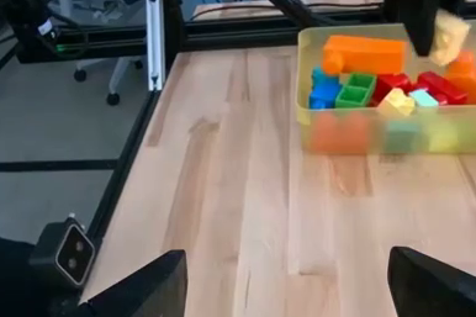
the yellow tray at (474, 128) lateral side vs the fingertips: right
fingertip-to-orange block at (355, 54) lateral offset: right by 10.4 cm
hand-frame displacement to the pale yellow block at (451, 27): right by 14.8 cm, up by 7.5 cm and forward by 26.3 cm
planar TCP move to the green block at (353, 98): right by 9.9 cm and up by 0.4 cm
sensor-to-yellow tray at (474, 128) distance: 41.2 cm
